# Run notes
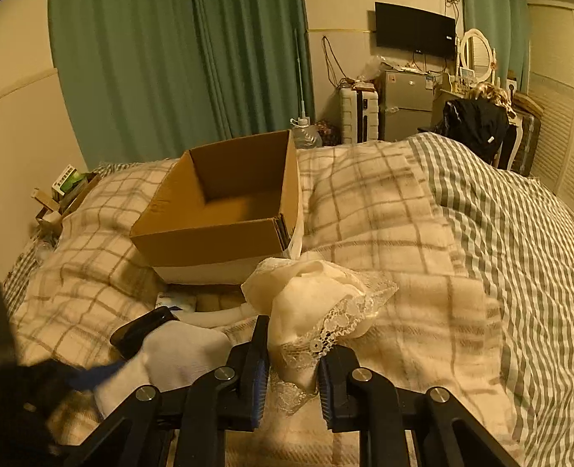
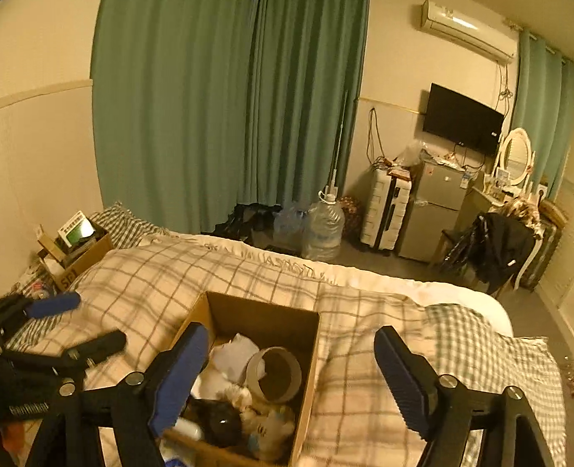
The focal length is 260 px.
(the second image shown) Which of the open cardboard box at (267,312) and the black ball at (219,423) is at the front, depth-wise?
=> the black ball
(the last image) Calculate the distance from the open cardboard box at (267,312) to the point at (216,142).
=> ~1667 mm
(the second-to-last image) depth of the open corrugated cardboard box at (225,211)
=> Depth: 441 mm.
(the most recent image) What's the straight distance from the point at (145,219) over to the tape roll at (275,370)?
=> I'd say 1112 mm.
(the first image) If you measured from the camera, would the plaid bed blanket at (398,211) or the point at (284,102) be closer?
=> Should be the plaid bed blanket at (398,211).
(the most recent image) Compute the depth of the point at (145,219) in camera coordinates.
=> Roughly 1180 mm from the viewpoint.
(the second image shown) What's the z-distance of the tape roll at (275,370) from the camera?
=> I'd estimate 373 mm.
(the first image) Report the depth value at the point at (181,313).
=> 270 mm.
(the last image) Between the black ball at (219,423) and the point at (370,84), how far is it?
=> My estimate is 2299 mm.
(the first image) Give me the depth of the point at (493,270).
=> It's about 221 mm away.
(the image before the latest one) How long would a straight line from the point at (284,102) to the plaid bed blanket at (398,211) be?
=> About 2215 mm, straight-line.
